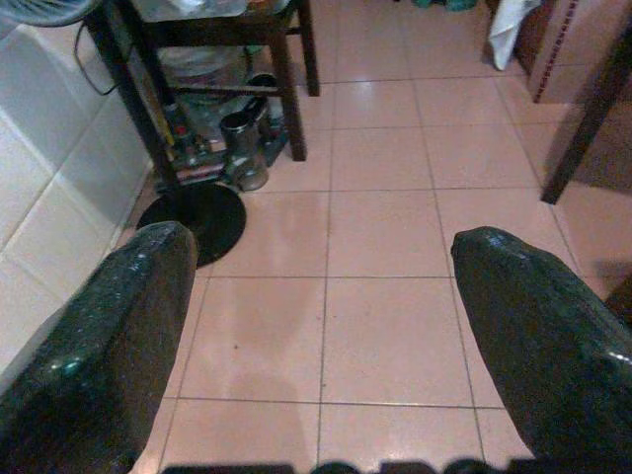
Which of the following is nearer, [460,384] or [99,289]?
[99,289]

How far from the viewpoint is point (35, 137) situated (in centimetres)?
77.8

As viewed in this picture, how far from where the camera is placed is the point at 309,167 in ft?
3.777

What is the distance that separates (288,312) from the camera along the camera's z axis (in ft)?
2.885

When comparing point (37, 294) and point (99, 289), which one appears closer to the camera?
point (99, 289)

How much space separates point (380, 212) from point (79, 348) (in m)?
0.982

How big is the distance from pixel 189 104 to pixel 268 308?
24.76 inches

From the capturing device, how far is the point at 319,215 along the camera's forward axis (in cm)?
103.4

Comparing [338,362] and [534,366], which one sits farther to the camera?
[338,362]

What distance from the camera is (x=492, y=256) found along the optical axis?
3.25 inches

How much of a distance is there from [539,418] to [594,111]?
3.112 feet

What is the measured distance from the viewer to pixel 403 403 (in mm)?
747

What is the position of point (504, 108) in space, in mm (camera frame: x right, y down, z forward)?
(579, -380, 1227)

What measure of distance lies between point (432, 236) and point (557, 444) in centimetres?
92.0

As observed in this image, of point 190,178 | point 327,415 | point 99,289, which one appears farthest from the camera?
point 190,178

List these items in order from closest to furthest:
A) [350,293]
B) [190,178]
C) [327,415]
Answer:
[327,415], [350,293], [190,178]

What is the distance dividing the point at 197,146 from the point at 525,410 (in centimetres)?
117.0

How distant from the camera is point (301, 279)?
924 millimetres

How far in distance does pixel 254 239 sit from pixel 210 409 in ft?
1.323

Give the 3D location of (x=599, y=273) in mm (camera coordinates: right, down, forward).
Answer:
(608, 88, 853)

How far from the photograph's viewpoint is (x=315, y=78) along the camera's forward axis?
1.324 metres

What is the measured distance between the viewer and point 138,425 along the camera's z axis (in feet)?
0.230

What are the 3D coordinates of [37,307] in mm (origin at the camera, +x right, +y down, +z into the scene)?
(-547, 149, 784)
